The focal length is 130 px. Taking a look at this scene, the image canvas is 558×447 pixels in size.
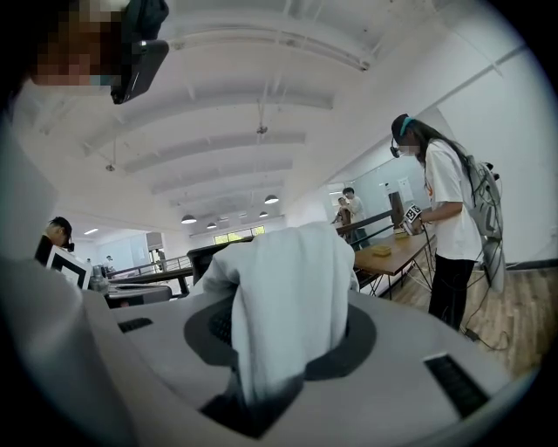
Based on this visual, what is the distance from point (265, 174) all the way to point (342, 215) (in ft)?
11.084

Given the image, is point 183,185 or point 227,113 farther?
point 183,185

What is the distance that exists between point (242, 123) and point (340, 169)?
102.49 inches

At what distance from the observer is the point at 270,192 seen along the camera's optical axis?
6633 mm

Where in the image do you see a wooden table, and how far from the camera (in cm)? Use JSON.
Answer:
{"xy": [393, 248], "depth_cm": 101.3}

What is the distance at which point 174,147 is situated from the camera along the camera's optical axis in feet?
8.815

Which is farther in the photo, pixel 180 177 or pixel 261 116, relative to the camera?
pixel 180 177

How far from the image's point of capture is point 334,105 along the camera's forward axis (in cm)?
228.8

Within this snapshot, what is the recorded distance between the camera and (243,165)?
4396mm

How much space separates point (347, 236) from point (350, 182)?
7.618ft

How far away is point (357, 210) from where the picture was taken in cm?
274.3

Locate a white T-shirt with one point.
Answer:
[455,233]

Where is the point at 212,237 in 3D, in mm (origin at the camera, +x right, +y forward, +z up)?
(-3872, 6915, -1030)

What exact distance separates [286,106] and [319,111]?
922 mm

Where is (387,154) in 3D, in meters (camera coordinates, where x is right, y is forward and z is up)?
(2.763, 2.664, 1.677)

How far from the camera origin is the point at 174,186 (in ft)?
13.233

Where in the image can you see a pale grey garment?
(287, 287)

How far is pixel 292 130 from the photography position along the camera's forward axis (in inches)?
128.08

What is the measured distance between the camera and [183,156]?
3029mm

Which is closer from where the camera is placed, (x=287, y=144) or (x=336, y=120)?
(x=336, y=120)
